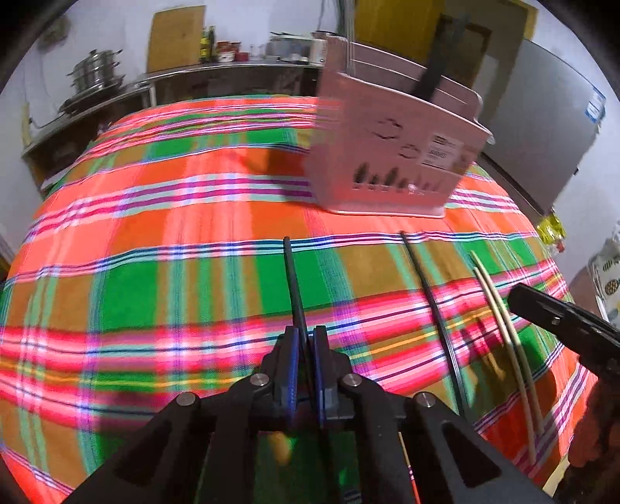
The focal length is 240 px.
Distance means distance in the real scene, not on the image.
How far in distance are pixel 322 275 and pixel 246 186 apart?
0.338 feet

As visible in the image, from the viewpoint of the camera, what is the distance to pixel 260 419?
0.067 meters

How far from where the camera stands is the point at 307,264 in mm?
155

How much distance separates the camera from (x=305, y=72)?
1199mm

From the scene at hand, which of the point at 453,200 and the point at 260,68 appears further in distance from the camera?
the point at 260,68

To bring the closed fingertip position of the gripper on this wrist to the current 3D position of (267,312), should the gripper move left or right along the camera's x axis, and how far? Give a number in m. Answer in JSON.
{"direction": "left", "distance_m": 0.022}

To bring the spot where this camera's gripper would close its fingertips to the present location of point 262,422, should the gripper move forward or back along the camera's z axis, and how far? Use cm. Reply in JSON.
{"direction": "back", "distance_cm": 6.3}

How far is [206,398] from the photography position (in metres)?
0.071

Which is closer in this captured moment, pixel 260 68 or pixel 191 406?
pixel 191 406

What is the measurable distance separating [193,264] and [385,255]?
5.31 inches

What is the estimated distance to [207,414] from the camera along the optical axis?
0.064m

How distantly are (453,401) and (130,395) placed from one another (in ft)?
0.620

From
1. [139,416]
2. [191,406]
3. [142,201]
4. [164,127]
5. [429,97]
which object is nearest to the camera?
[191,406]

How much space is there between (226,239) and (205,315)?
0.181ft

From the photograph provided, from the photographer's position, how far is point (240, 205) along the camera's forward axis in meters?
0.174

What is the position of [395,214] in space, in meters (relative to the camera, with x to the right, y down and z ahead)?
(0.081, -0.052, 0.204)

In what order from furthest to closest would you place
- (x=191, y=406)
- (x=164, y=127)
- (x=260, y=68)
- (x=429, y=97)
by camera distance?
1. (x=260, y=68)
2. (x=164, y=127)
3. (x=429, y=97)
4. (x=191, y=406)

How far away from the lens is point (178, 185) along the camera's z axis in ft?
0.580

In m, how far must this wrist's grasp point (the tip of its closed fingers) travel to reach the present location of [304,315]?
0.011

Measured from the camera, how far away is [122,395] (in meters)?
0.086

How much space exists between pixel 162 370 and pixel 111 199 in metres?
0.168

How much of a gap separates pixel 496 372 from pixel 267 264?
0.189 metres

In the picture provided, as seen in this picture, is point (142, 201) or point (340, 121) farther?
point (142, 201)

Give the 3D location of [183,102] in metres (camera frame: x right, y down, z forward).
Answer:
(-0.264, -0.359, 0.360)

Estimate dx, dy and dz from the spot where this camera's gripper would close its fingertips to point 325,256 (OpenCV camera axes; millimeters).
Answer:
(13, -45, 31)

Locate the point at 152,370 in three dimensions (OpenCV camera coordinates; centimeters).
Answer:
(-8.2, 5.3, 9.9)

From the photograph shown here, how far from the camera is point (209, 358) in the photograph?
11.1 cm
